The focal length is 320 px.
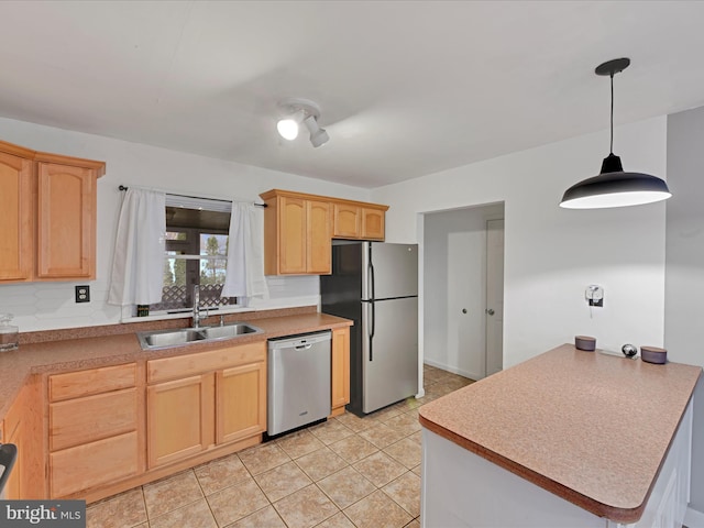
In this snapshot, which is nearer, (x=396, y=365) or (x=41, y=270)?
(x=41, y=270)

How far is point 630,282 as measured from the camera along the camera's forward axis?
2160mm

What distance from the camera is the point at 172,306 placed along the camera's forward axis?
9.34ft

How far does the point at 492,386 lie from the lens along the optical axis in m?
1.65

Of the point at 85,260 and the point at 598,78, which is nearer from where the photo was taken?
the point at 598,78

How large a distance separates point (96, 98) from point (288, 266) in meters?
1.83

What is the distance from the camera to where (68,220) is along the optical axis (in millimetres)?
2129

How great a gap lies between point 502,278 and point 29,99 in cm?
428

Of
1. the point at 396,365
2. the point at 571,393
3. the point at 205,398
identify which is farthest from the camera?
the point at 396,365

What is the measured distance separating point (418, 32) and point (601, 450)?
67.0 inches

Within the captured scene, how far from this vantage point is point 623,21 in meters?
1.25

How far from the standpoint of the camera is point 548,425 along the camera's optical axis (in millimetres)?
1263

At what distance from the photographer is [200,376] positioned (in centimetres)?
235

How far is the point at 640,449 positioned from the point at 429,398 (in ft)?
8.53

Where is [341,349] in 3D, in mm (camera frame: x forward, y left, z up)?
(3164, 103, -838)

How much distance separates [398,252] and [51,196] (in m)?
2.75

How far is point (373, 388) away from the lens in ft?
10.4

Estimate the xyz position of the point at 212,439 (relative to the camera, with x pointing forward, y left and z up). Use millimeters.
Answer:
(2410, 1041, -1313)

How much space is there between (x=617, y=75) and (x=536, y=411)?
5.59ft

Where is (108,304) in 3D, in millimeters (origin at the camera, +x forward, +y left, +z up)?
(2502, 1893, -312)

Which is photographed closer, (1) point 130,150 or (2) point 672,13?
(2) point 672,13

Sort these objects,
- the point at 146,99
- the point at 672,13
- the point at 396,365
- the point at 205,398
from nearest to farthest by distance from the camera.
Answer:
the point at 672,13 < the point at 146,99 < the point at 205,398 < the point at 396,365

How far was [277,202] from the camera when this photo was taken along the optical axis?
3.08 m
